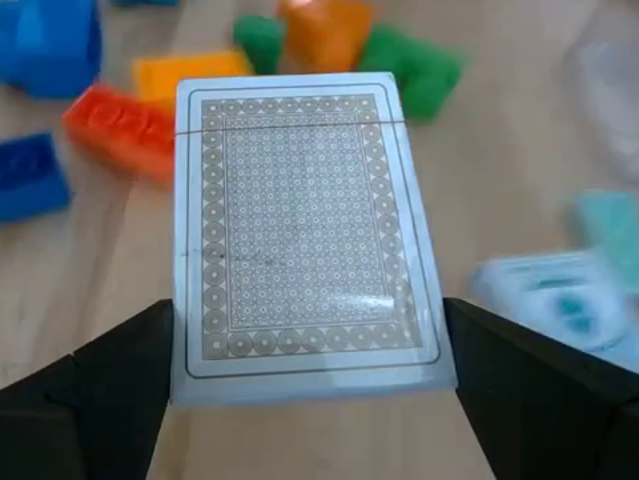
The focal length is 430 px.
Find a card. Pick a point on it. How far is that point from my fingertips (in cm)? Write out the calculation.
Where the fingertips would meet: at (307, 315), depth: about 10.9 cm
Card: at (309, 315), depth: about 9.9 cm
Ahead = object depth - fingertip depth = 9.9 - 10.9 = -1.0 cm
Right of the fingertips: about 0.0 cm
Down from the fingertips: about -0.2 cm
Total distance = sqrt(ahead^2 + right^2 + down^2) = sqrt((-1.0)^2 + 0.0^2 + (-0.2)^2) = 1.0 cm
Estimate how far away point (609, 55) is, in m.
0.307
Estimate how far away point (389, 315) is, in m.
0.099
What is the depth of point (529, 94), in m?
0.305
